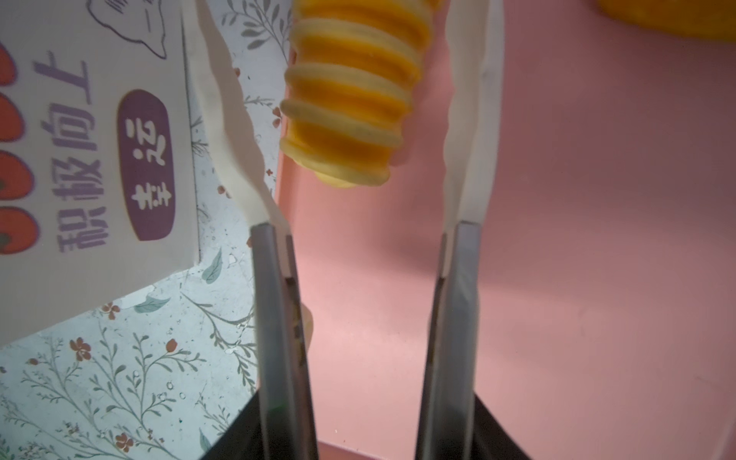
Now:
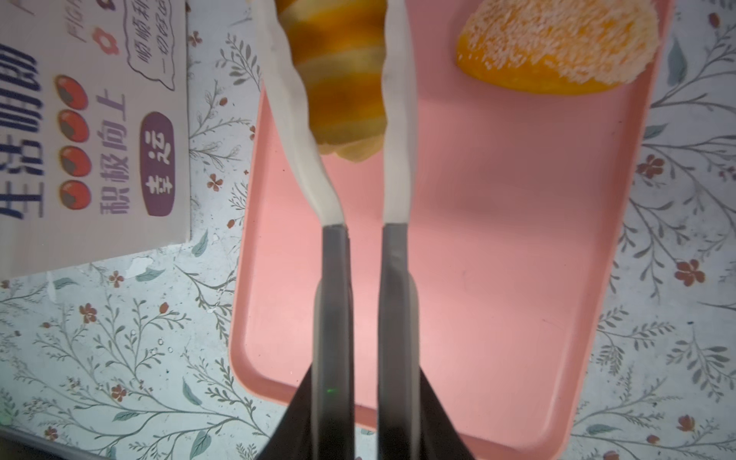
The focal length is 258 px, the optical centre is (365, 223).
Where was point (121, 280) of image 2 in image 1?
[116, 310]
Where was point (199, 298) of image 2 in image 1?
[215, 335]
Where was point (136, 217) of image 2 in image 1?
[120, 246]
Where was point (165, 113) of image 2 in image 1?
[154, 92]
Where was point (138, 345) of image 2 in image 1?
[143, 389]
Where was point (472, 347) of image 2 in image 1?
[586, 409]
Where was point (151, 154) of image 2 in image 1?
[137, 153]
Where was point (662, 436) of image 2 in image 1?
out of view
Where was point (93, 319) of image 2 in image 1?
[87, 356]
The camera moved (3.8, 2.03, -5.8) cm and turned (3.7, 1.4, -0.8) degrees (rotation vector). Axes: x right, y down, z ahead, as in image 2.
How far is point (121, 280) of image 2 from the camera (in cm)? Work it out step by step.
Same point in image 1: (116, 310)
Lens distortion: small
Without the rotation = (116, 310) rotated by (-3.7, -1.4, 0.8) degrees = (96, 328)
Parallax in y = 328 − 280 = 48 px
Pixels from centre = 328 − 223 = 105 px
Depth = (focal length × move down − pixels from centre × move ahead) ÷ parallax = (258 × 2.03 − 105 × (-5.8)) ÷ 48 = (523.74 − (-609)) ÷ 48 = 1132.74 ÷ 48 = 23.6 cm
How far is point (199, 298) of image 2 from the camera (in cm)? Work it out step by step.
Same point in image 1: (215, 335)
Lens distortion: small
Without the rotation = (215, 335) rotated by (-3.7, -1.4, 0.8) degrees = (200, 355)
Parallax in y = 355 − 298 = 57 px
Pixels from centre = 355 − 223 = 132 px
Depth = (focal length × move down − pixels from centre × move ahead) ÷ parallax = (258 × 2.03 − 132 × (-5.8)) ÷ 57 = (523.74 − (-765.6)) ÷ 57 = 1289.34 ÷ 57 = 22.6 cm
